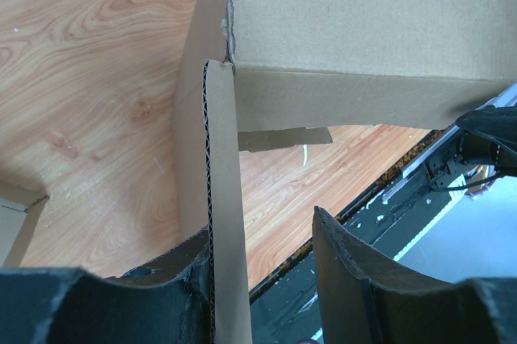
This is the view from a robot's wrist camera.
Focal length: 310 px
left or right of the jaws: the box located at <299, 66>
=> right
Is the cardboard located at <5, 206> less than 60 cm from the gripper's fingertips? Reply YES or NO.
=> YES.
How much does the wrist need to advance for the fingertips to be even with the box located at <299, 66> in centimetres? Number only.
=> 4.4
